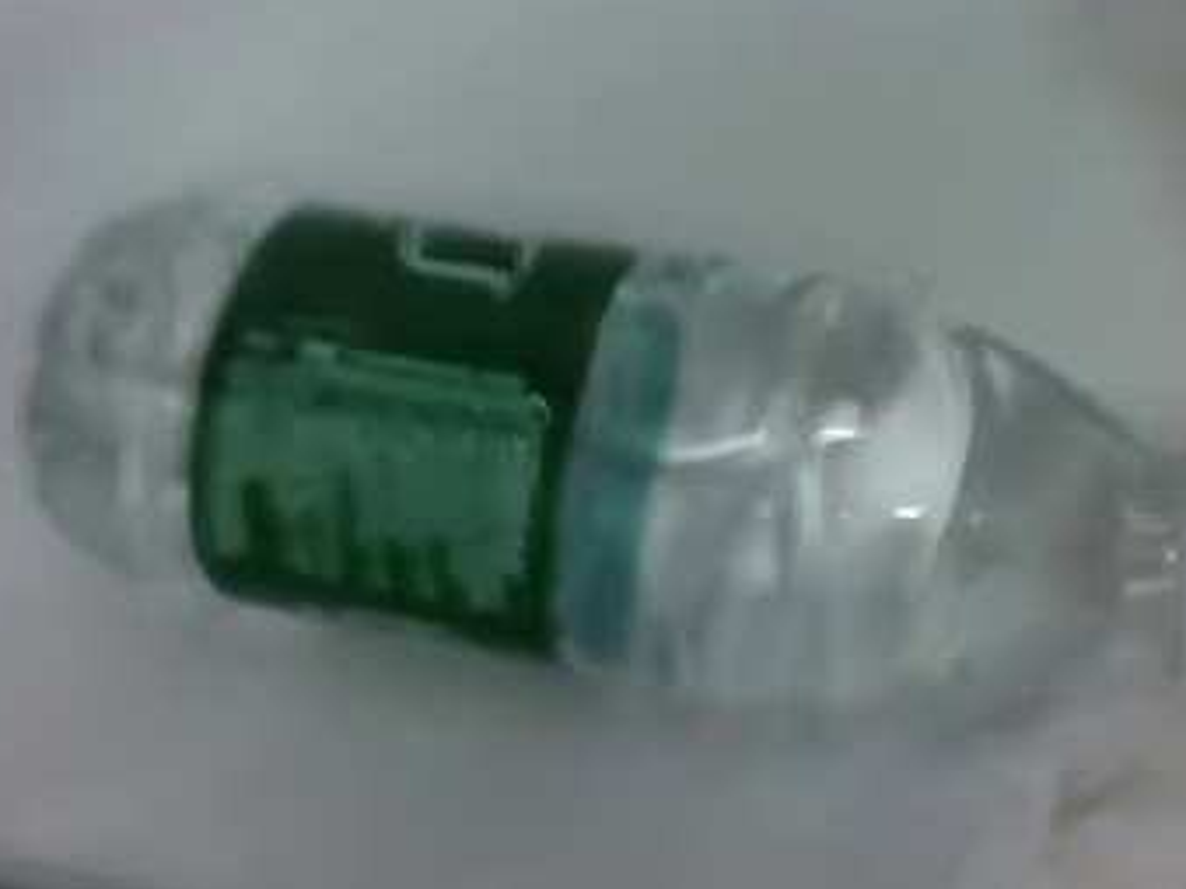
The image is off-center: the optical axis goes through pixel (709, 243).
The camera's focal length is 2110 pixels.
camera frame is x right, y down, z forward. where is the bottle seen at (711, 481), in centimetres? (0.0, 3.0, 27.0)
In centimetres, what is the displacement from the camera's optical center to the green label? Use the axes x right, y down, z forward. (-4.1, 1.6, 27.5)
